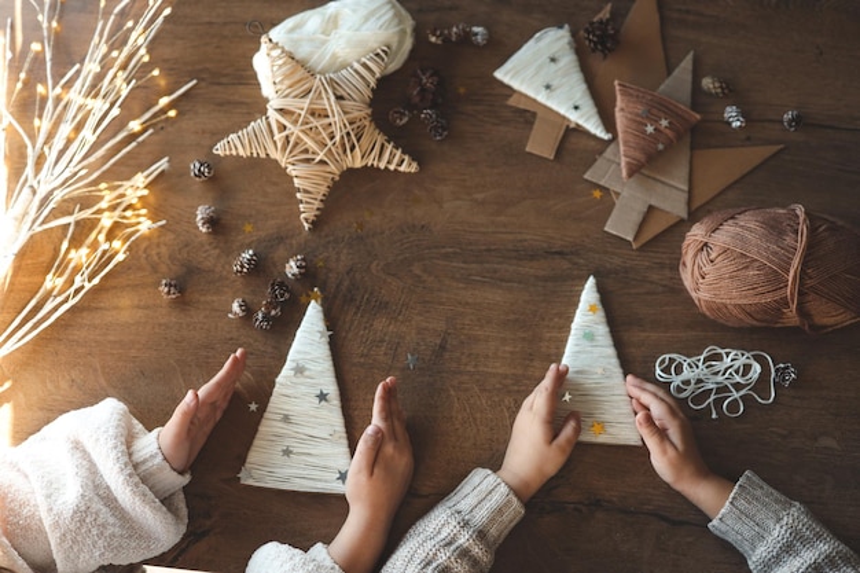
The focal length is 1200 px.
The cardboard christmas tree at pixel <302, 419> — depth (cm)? The cardboard christmas tree at pixel <302, 419> sits about 114.4 centimetres away.
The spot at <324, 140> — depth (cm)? The spot at <324, 140> sits about 114.3 centimetres away.
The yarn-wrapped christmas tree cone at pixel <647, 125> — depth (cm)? The yarn-wrapped christmas tree cone at pixel <647, 125> sits about 114.9 centimetres away.
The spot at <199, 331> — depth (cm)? The spot at <199, 331> sits about 117.2 centimetres away.
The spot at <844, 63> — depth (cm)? The spot at <844, 63> sits about 116.9 centimetres away.
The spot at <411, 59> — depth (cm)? The spot at <411, 59> sits about 120.4 centimetres away.
